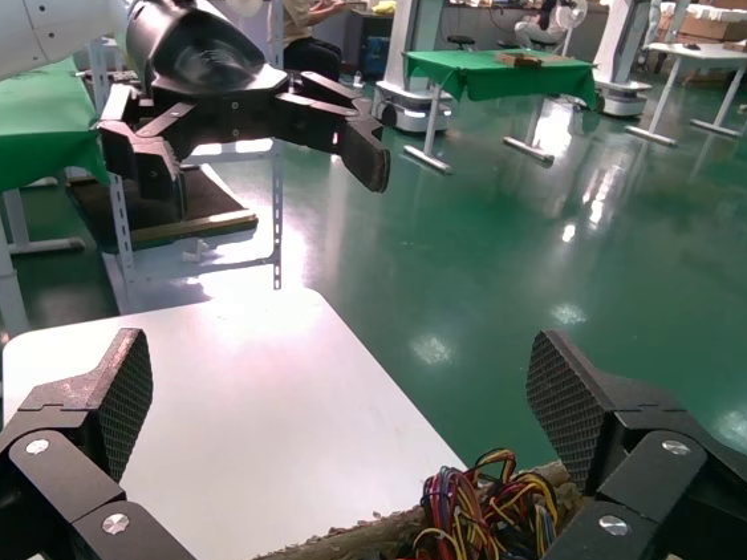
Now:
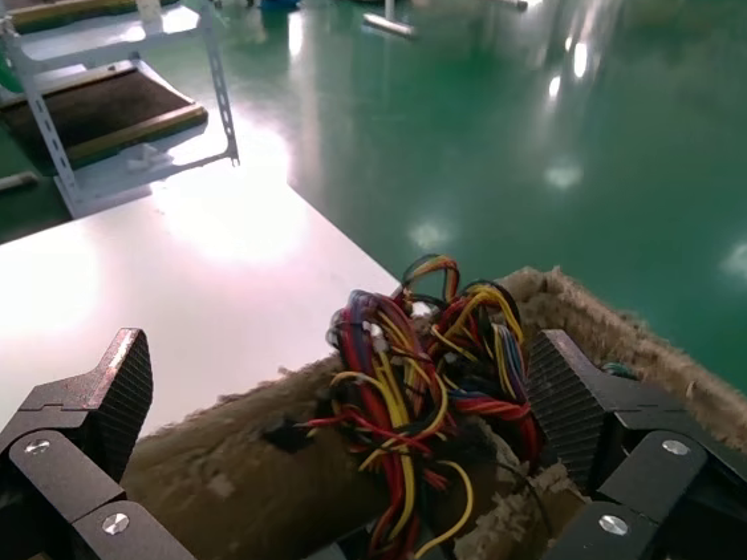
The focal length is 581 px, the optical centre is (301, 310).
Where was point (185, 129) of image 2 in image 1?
[236, 231]
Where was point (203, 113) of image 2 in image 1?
[254, 219]
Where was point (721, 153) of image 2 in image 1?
[719, 326]
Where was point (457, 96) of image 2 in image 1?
[480, 232]
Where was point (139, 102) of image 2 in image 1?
[198, 199]
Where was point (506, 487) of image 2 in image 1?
out of view
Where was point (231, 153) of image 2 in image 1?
[274, 260]
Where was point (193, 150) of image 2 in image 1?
[240, 252]
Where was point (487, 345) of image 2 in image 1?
[530, 521]
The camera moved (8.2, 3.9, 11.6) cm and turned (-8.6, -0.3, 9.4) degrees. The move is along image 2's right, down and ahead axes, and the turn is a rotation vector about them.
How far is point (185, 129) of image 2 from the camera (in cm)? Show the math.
In image 1: (236, 231)
Lens distortion: small
With the camera's turn undone = (236, 231) rotated by (8.6, 0.3, -9.4) degrees = (217, 152)
Disparity in x = 217 - 185 = 32 px
Pixels from centre = 217 - 301 = -84 px
Depth = (focal length * move right - pixels from centre * move ahead) / disparity = (581 * 8.2 - (-84) * 11.6) / 32 = (4764.2 - (-974.4)) / 32 = 5738.6 / 32 = 179.3 cm
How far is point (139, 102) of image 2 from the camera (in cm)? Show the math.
In image 1: (198, 199)
Lens distortion: small
With the camera's turn undone = (198, 199) rotated by (8.6, 0.3, -9.4) degrees = (172, 125)
Disparity in x = 172 - 139 = 33 px
Pixels from centre = 172 - 301 = -129 px
Depth = (focal length * move right - pixels from centre * move ahead) / disparity = (581 * 8.2 - (-129) * 11.6) / 33 = (4764.2 - (-1496.4)) / 33 = 6260.6 / 33 = 189.7 cm
